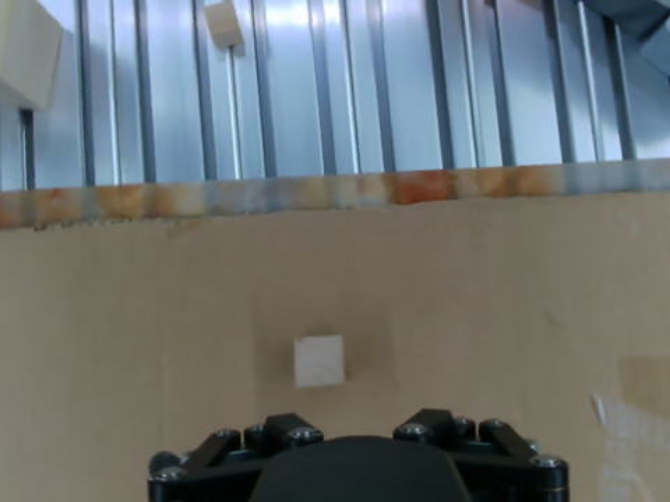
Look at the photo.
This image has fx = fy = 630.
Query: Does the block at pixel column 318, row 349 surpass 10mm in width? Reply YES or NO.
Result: YES
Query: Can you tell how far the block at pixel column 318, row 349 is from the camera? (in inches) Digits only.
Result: 14.5
